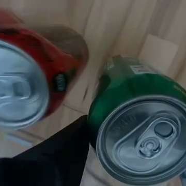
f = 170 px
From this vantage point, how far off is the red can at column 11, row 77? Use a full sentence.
The distance between the lens and the red can at column 11, row 77 is 102 mm.
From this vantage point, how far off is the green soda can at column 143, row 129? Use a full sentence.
The photo places the green soda can at column 143, row 129 at a depth of 82 mm.
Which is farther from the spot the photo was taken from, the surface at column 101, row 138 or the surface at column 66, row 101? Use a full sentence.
Of the surface at column 101, row 138 and the surface at column 66, row 101, the one farther from the camera is the surface at column 66, row 101.
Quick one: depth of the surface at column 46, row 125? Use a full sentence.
By my estimate, the surface at column 46, row 125 is 263 mm from the camera.
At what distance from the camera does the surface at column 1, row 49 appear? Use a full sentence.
The surface at column 1, row 49 is at a depth of 98 mm.
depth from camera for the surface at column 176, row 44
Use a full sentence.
From the viewpoint of this photo, the surface at column 176, row 44 is 193 mm away.
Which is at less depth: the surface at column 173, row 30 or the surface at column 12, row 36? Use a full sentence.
Between the surface at column 12, row 36 and the surface at column 173, row 30, the nearer to the camera turns out to be the surface at column 12, row 36.
